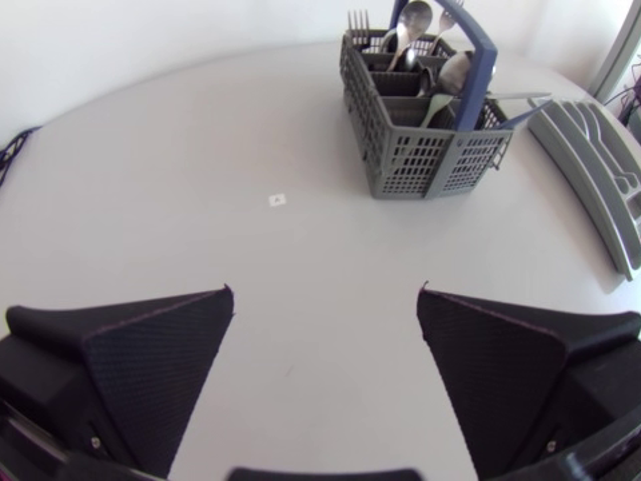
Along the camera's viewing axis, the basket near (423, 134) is 0.25 metres out.
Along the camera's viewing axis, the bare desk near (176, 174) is 0.37 metres out.
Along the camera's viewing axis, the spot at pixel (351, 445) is 0.23 metres out.
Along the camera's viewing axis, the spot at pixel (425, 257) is 0.32 metres out.
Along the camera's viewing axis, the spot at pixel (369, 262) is 0.32 metres out.
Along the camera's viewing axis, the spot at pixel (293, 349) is 0.27 metres out.
